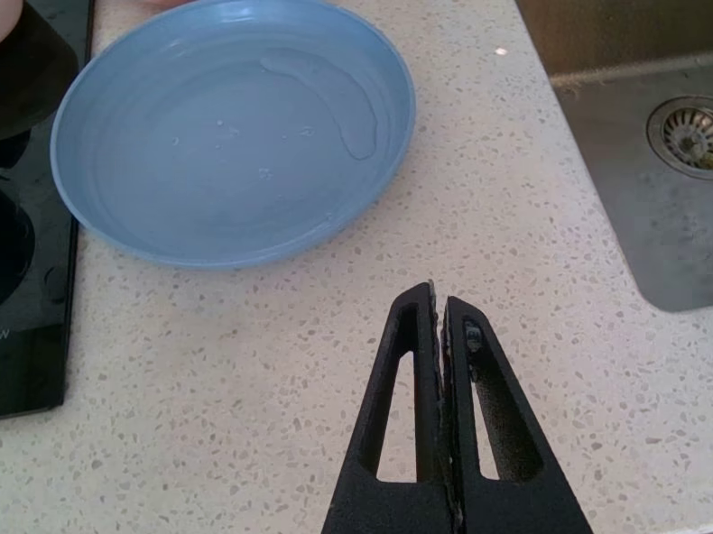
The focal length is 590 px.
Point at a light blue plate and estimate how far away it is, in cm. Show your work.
Location: (236, 123)
Endpoints: (53, 133), (411, 133)
Apparent span = 411 - 53 = 358 px
Actual span ≈ 20.2 cm
Depth = focal length × actual span / apparent span = 590 × 20.2 / 358 = 33.3 cm
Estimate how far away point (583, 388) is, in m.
0.274
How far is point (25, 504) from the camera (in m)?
0.266
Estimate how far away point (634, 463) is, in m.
0.258
